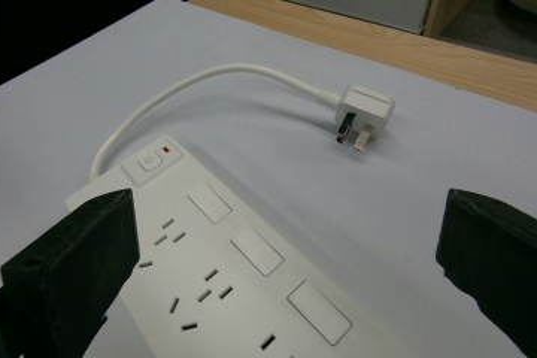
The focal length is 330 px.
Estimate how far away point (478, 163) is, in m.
0.22
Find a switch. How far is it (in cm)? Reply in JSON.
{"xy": [261, 254], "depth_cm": 17.2}
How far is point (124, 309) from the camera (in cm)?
18.9
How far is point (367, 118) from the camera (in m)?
0.22
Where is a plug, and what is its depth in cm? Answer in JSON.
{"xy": [364, 108], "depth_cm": 21.8}
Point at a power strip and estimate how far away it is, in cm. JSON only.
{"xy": [225, 294], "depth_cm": 16.1}
